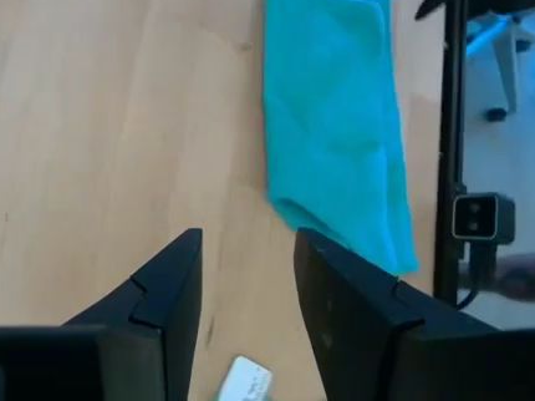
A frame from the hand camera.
Q1. As seen in the picture, which way should the gripper move horizontally to make room between itself and the teal towel located at (334, 128)?
A1. left

Q2. Quick question: up or down in the image to get the gripper closer to the small white tag?
A2. down

Q3. quick one: does the teal towel located at (334, 128) move right or left to get to the small white tag?
A3. left

Q4. Toward the teal towel located at (334, 128), does the small white tag need to move up or down in the image?
A4. up

